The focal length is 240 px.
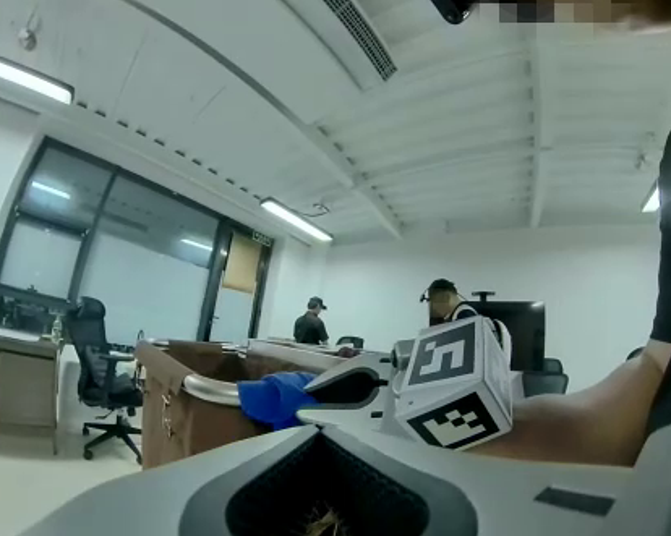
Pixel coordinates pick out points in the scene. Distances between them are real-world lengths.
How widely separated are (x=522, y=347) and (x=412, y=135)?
2.60 m

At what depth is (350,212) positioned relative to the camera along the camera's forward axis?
3.77 metres

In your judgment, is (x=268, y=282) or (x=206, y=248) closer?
(x=206, y=248)

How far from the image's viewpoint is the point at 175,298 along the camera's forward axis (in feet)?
9.31

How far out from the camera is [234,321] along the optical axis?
3454 mm

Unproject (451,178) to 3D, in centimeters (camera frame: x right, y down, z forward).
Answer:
(136.6, -108.1, 274.2)

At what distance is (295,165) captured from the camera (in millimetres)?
2807

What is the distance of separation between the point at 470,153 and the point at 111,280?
13.490 feet

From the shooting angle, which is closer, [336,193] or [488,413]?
[488,413]

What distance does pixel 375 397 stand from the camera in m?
0.20

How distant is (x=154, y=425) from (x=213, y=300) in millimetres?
3256

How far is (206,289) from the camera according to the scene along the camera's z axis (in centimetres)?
321.4

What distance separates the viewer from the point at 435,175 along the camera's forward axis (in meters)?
2.74

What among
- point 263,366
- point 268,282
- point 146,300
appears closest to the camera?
point 263,366

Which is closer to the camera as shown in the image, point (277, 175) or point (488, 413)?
point (488, 413)

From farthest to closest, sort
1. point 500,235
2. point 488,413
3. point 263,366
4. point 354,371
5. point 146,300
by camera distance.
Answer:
point 500,235
point 146,300
point 263,366
point 354,371
point 488,413

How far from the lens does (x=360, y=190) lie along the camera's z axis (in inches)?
114.84

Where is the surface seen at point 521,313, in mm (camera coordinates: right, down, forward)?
(2203, 473, 2483)

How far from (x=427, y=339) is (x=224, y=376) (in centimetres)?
60.8

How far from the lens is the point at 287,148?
251.6 cm

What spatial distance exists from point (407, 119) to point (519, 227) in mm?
2359

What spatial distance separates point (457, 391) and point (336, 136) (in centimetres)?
267.7

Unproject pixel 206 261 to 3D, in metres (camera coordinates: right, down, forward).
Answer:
(-1.858, -0.130, 3.292)
